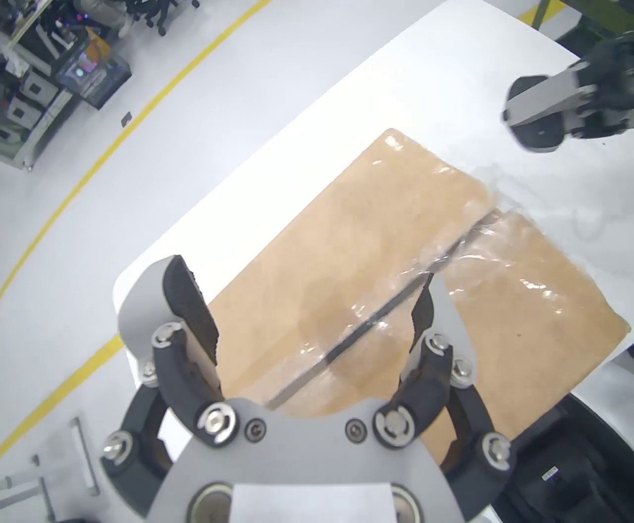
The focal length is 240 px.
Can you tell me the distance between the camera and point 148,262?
0.536m

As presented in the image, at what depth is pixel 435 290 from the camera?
0.107m

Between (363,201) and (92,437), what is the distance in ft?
6.703

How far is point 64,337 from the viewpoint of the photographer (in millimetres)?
1548

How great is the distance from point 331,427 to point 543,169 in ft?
1.449

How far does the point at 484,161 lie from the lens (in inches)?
13.19

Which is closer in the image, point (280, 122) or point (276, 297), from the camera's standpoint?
point (276, 297)

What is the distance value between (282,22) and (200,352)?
212.9 cm

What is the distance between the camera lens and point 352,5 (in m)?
1.290

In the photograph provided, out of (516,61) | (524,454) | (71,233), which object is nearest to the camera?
(516,61)

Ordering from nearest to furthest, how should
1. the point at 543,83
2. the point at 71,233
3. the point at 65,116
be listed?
1. the point at 543,83
2. the point at 71,233
3. the point at 65,116

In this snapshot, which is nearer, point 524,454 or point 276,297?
point 276,297

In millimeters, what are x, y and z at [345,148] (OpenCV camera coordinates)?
(67, -205, 416)

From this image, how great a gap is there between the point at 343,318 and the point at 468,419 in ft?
0.430

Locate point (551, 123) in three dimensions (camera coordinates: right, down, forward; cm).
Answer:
(17.5, -10.2, 15.3)

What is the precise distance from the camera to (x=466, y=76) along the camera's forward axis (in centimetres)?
36.5

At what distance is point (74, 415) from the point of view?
1.378 m

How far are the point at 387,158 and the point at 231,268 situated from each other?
13.39 inches

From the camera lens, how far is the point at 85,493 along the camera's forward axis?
1.230 m

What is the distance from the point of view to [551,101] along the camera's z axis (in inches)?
5.64

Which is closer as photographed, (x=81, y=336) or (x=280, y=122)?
(x=280, y=122)

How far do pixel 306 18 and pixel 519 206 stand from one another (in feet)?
6.059

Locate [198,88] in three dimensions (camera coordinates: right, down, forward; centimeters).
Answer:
(-76.6, -122.6, 158.1)
